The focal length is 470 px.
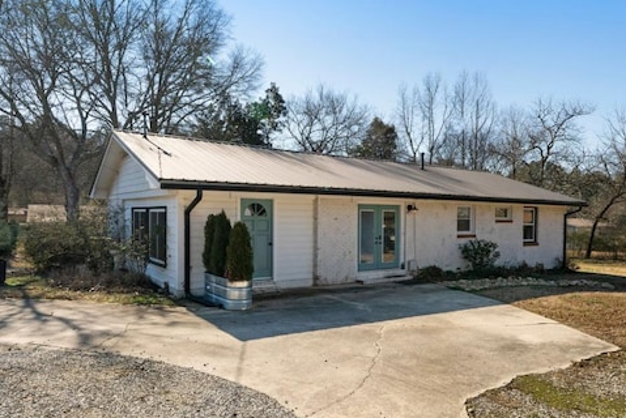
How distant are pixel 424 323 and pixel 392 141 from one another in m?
27.4

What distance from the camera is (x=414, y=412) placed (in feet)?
13.7

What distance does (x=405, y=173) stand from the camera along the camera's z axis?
1486 cm

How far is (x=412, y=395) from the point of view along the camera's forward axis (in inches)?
181

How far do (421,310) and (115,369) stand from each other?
5350mm

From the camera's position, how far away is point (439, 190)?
509 inches

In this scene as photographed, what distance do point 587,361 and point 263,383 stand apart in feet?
12.9

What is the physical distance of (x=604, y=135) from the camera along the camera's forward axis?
25.0 metres

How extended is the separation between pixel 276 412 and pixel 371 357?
6.44 feet

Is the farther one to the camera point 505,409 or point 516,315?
point 516,315

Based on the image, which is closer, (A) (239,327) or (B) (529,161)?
(A) (239,327)

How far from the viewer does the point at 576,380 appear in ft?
16.3

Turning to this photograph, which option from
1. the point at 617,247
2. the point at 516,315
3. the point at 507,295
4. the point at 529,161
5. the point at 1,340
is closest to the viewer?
the point at 1,340

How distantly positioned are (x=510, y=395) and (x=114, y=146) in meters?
11.3

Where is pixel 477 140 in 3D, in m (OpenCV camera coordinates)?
(11.94, -4.98, 33.24)

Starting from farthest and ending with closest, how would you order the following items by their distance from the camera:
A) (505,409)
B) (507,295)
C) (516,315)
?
1. (507,295)
2. (516,315)
3. (505,409)

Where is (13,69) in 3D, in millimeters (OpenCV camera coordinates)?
(-12477, -5848, 20314)

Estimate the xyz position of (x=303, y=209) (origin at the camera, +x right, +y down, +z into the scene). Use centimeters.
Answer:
(-19, 1, 1076)

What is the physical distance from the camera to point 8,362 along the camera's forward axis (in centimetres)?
542

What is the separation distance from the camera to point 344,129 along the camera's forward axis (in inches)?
1334

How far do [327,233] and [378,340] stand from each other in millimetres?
4700

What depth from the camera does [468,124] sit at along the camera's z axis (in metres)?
33.3

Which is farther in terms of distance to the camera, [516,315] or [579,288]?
[579,288]
